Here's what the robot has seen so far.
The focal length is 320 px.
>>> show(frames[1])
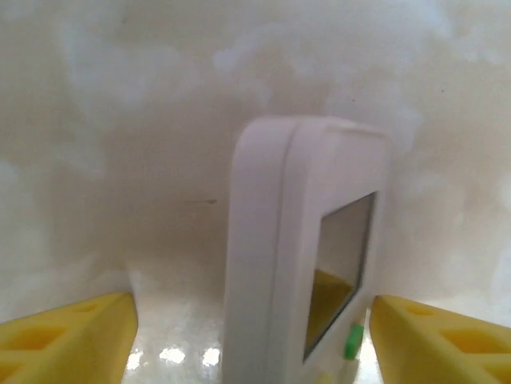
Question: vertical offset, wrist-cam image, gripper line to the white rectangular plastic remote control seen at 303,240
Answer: Up: 4.1 centimeters.

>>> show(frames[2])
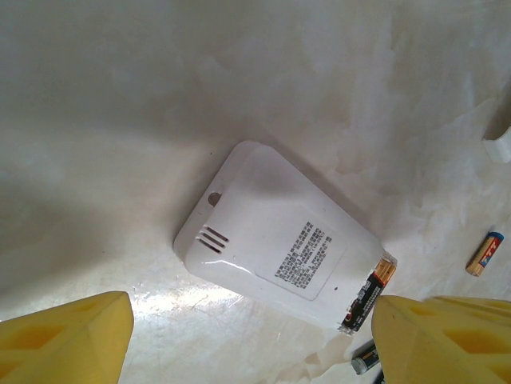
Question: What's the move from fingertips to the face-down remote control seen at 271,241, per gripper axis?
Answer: Right: 0.7 centimeters, up: 0.4 centimeters, forward: 3.0 centimeters.

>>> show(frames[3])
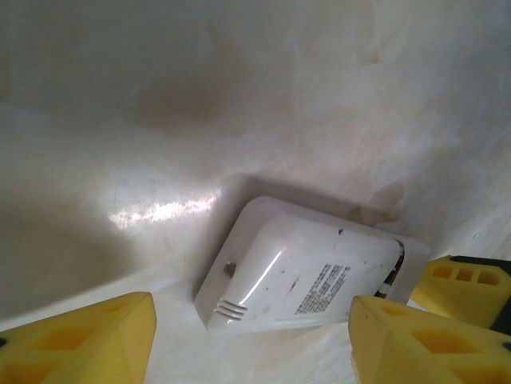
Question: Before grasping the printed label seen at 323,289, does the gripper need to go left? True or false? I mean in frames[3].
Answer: False.

